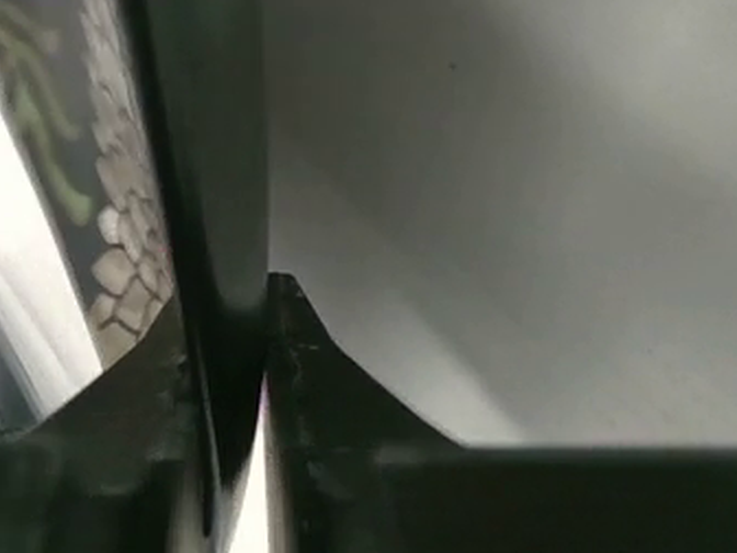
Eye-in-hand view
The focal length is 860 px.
### In this photo, does pixel <27, 189> lie less than 100 millimeters from the point the shot was taken from? Yes or no?
no

### In this photo, does pixel <505, 229> lie less than 60 millimeters from the point the shot was taken from? Yes or no?
no

### In this photo, does pixel <650, 235> lie less than 70 millimeters from the point the shot was taken from? Yes or no?
no

### In this photo, does pixel <523, 321> lie less than 100 millimeters from the point the shot was taken from? Yes or no?
no

### In this photo, does pixel <481, 360> lie less than 300 millimeters from the point the shot was taken from? Yes or no?
yes

### In this photo, does pixel <540, 363> lie less than 70 millimeters from the point the shot was taken from? Yes or no?
no

### What's the range from the camera to pixel <310, 246>, in mm?
189

